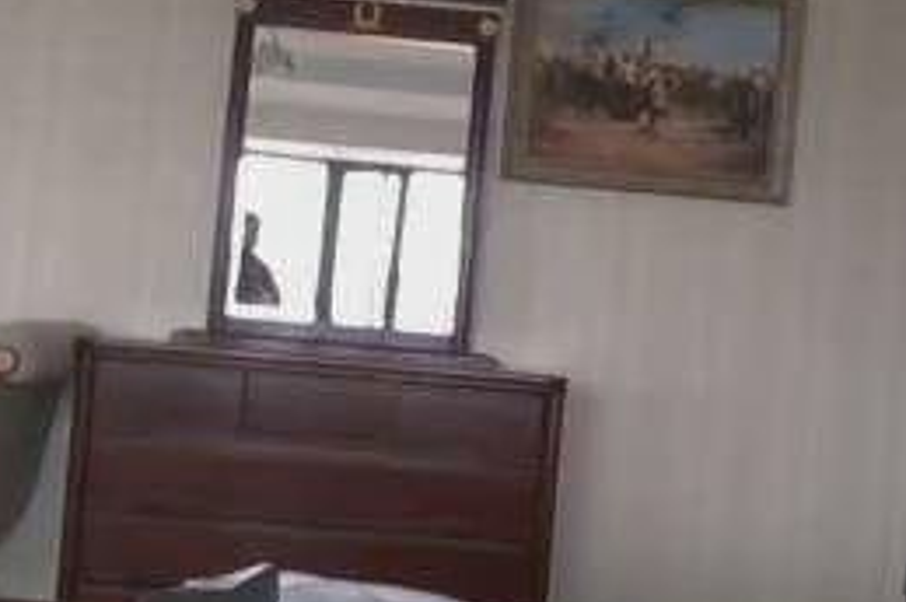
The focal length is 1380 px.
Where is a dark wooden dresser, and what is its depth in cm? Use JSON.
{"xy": [355, 467], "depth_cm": 326.4}
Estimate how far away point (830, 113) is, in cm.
386.1
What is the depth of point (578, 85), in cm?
380.5
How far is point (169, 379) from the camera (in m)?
3.24
